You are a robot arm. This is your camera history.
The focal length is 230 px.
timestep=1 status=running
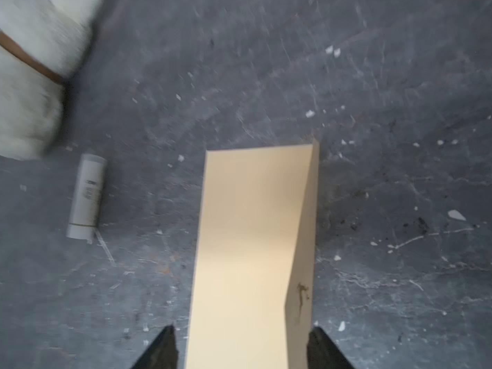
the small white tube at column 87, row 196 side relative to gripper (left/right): left
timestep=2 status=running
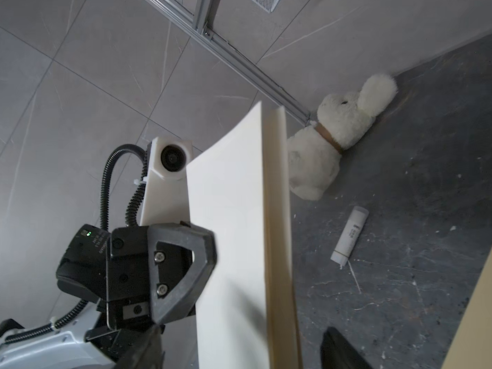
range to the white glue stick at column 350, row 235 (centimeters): 39.0
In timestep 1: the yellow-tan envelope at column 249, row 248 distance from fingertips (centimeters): 11.2
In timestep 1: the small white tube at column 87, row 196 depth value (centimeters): 28.3
